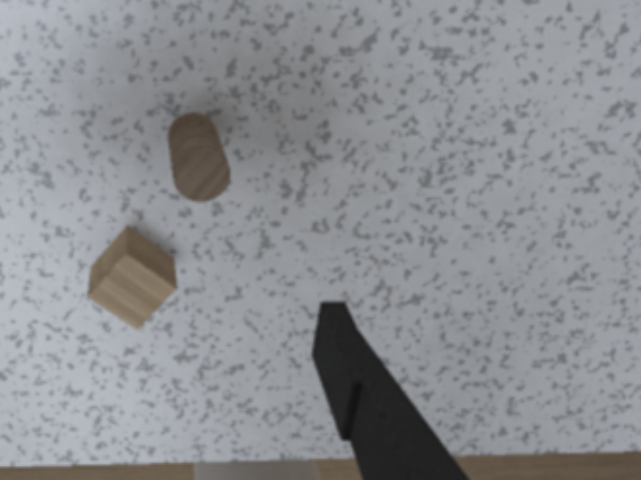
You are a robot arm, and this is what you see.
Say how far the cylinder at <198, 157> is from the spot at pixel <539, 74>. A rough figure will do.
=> roughly 6 inches
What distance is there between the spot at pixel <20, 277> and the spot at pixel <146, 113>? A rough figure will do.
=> roughly 4 inches
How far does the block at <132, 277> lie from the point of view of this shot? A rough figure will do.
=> roughly 10 inches
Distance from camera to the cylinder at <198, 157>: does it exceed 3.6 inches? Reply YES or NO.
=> YES
